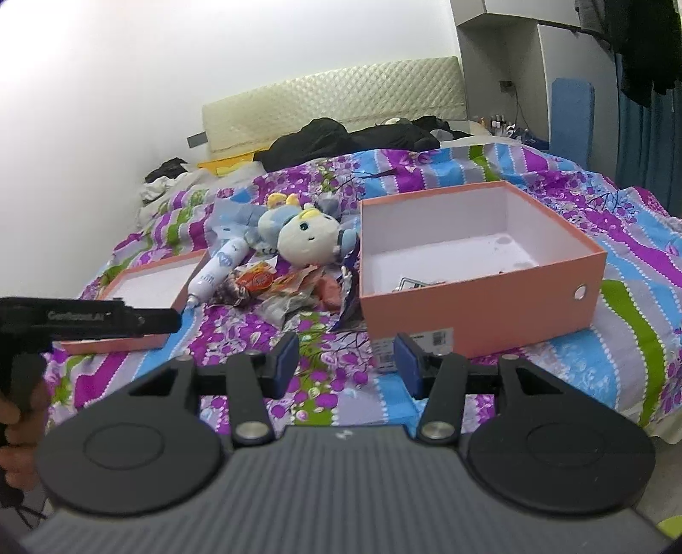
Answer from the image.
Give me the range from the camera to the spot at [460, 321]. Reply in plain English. Depth: 0.33 m.
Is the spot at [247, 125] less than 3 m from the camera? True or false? True.
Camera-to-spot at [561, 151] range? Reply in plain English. It's roughly 1.52 m from the lens.
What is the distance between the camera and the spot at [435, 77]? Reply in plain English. Roughly 1.82 m.
